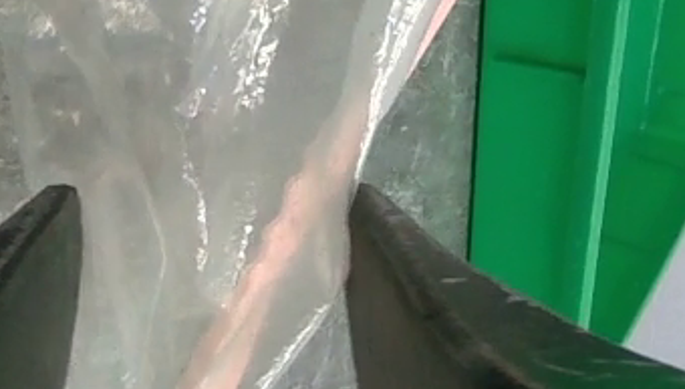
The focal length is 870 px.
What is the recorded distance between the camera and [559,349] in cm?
8.7

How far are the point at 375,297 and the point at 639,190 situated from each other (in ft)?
1.849

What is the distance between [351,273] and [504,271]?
308 mm

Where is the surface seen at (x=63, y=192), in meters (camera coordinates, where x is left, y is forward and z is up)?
(0.045, 0.136, 0.000)

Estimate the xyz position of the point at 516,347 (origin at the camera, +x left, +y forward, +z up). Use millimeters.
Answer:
(-16, 86, -14)

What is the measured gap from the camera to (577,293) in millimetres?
409

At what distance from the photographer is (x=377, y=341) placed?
117 millimetres

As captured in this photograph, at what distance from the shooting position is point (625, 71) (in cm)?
63.9

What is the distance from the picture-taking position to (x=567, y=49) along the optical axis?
0.364m

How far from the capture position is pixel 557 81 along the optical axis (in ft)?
1.221

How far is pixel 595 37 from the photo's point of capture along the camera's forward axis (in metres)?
0.350

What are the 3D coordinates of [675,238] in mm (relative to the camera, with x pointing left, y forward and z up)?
(-211, 603, -26)

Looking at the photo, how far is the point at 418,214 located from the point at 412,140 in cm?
3.9

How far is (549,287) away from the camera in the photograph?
0.420 metres

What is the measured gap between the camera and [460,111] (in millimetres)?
397
